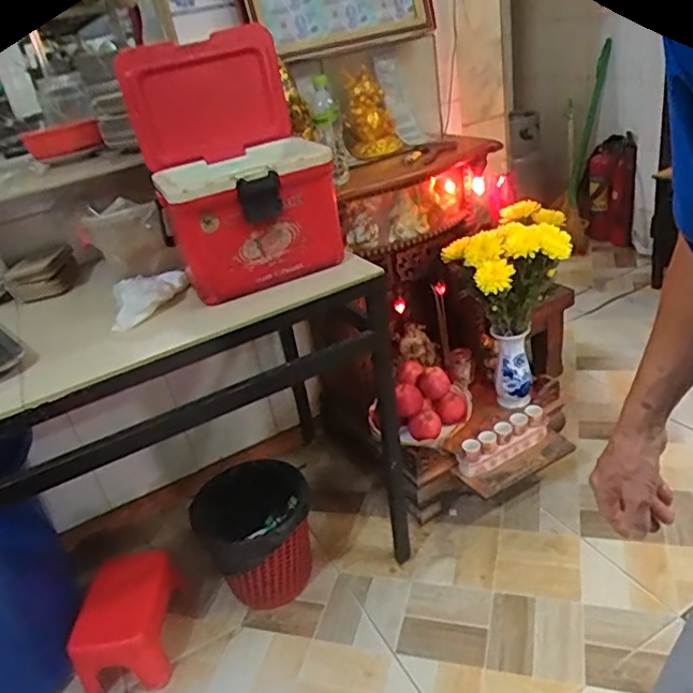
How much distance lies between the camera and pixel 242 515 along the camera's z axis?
4.289 ft

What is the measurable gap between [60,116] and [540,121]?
1.854m

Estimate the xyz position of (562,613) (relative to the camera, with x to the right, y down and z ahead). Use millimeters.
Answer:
(421, 519, 1190)

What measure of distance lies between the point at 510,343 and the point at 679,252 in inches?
39.70

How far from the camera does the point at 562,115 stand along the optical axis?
8.315 ft

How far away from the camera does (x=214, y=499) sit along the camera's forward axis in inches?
52.16

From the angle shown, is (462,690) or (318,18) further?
(318,18)

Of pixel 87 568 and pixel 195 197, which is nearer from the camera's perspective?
pixel 195 197

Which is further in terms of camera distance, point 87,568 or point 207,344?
point 87,568

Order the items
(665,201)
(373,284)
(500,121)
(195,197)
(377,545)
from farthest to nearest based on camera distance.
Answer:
(665,201), (500,121), (377,545), (373,284), (195,197)

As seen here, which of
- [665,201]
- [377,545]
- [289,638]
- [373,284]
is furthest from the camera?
[665,201]

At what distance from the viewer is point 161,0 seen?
4.128 ft

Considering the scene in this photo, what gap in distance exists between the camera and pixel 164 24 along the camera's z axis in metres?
1.285

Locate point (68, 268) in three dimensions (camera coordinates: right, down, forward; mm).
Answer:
(-577, -161, 1268)

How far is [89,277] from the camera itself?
129.4cm

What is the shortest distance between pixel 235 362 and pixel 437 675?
85.8cm

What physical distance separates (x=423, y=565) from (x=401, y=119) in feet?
3.459

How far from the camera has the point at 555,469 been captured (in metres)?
1.502

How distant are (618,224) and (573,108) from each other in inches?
20.19

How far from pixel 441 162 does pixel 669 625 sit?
1.033 metres

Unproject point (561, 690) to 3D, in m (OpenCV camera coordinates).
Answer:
(0.377, 0.602, 1.071)

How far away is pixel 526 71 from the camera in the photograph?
2.564 metres

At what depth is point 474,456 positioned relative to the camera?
137.8 cm
